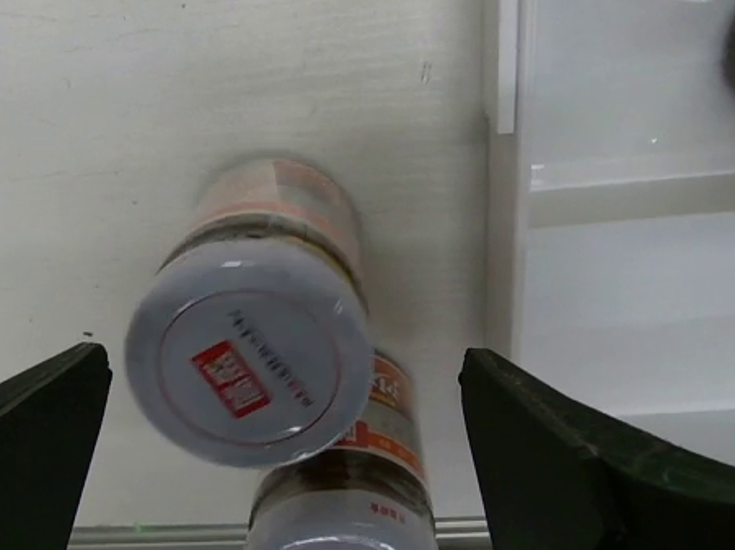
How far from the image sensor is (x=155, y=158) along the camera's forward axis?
0.739ft

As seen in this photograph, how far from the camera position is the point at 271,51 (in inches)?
8.32

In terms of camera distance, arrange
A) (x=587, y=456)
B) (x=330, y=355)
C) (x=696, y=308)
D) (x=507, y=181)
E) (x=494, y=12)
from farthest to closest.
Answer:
1. (x=696, y=308)
2. (x=507, y=181)
3. (x=494, y=12)
4. (x=330, y=355)
5. (x=587, y=456)

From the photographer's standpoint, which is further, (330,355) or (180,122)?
(180,122)

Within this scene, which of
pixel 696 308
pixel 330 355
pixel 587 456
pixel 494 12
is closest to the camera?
pixel 587 456

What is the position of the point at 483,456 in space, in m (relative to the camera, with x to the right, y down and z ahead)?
(0.023, 0.037, 0.132)

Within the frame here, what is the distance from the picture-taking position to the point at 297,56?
0.213m

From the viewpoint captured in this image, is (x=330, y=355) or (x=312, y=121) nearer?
(x=330, y=355)

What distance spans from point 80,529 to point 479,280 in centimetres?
23.0

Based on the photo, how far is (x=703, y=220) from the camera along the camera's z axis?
0.237 metres

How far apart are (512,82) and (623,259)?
0.314 ft

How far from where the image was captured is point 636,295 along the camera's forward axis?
0.818 feet

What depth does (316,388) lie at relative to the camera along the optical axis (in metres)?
0.156

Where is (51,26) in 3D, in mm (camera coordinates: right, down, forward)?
(-105, -83, 205)

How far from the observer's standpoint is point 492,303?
23.9cm

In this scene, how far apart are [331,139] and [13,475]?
0.156 metres

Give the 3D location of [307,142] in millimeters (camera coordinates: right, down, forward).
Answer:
(-21, -46, 225)

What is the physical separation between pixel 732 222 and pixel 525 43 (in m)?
0.116

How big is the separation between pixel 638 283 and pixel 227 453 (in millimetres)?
166

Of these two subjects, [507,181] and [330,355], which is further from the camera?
[507,181]

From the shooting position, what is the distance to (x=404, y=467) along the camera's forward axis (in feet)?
0.668

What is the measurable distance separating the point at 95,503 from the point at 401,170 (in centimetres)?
21.6

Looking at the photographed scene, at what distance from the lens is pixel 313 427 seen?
6.34 inches
